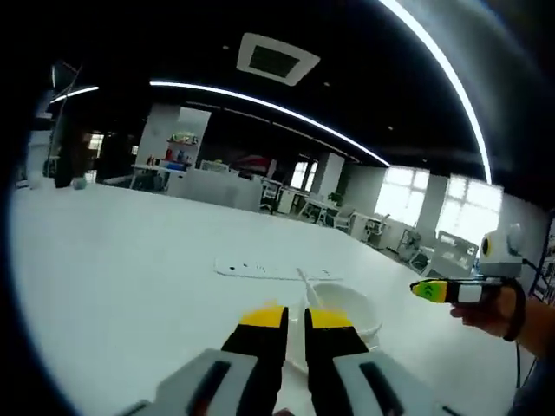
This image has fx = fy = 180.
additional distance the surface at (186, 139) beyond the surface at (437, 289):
2.80 metres
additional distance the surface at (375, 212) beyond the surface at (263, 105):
1.78 metres
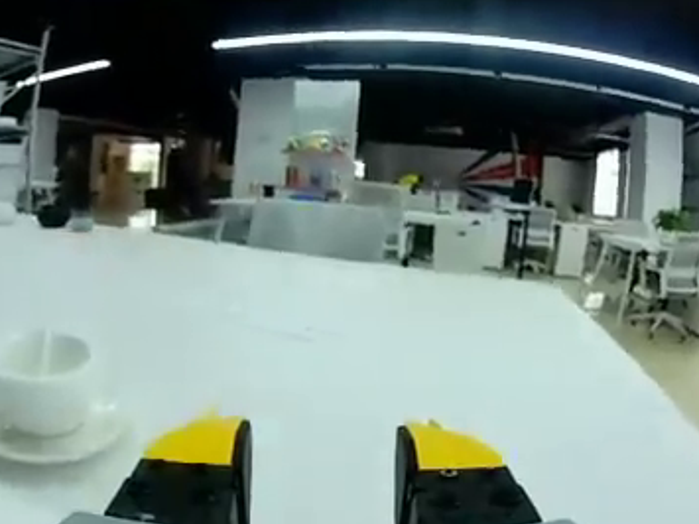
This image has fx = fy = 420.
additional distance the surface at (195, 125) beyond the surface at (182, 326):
4.57 metres
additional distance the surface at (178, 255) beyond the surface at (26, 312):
0.52 metres
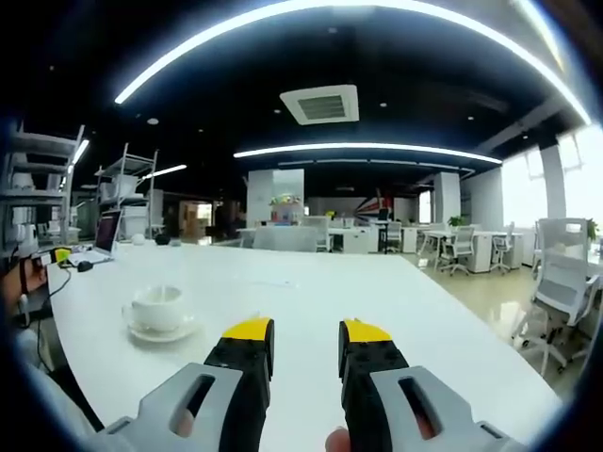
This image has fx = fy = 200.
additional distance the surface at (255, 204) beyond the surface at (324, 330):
4.96 metres
